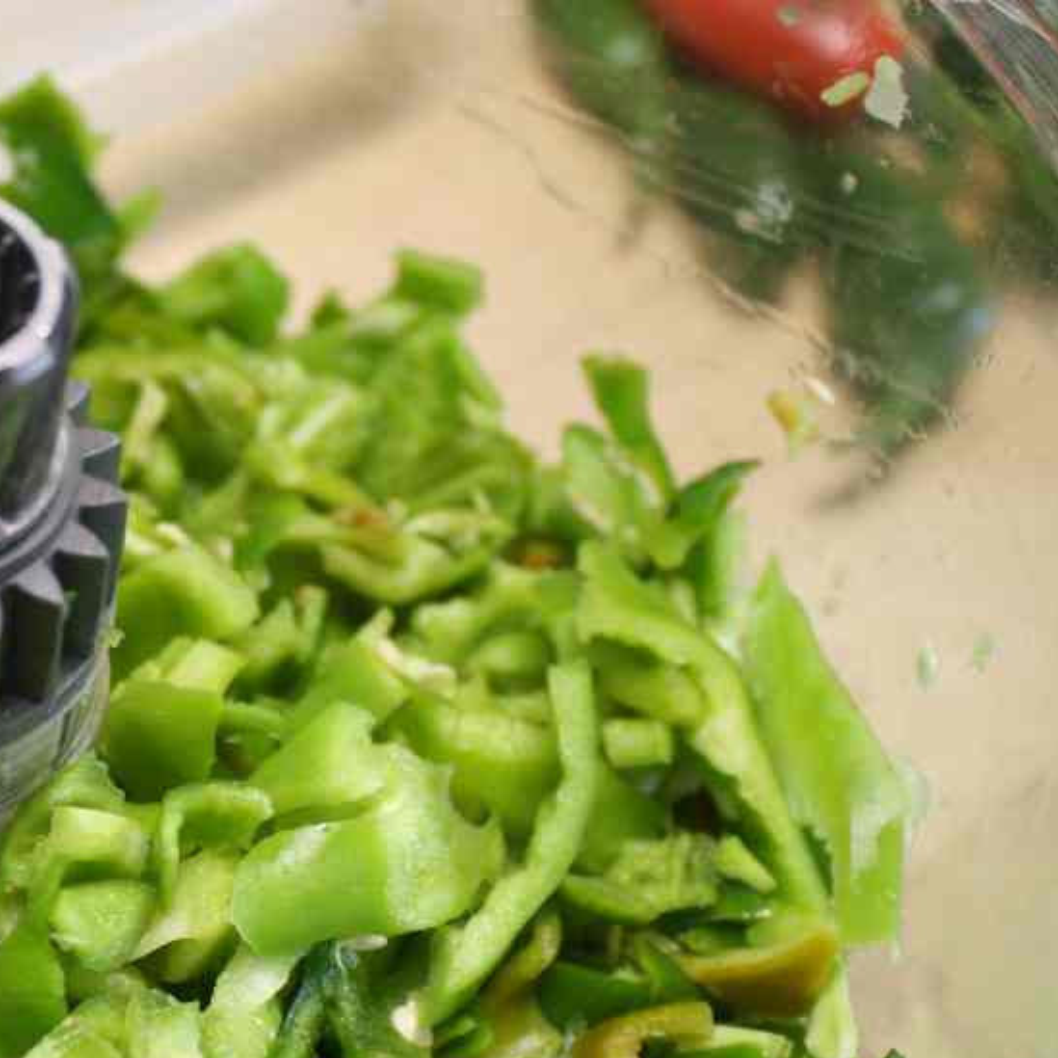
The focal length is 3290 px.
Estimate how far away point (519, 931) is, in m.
0.273
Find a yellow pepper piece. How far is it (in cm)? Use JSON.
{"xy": [767, 974], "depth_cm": 27.4}
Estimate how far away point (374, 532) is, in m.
0.301
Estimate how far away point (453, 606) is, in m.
0.299
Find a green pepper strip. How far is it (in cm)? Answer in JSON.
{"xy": [721, 717], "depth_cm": 28.2}
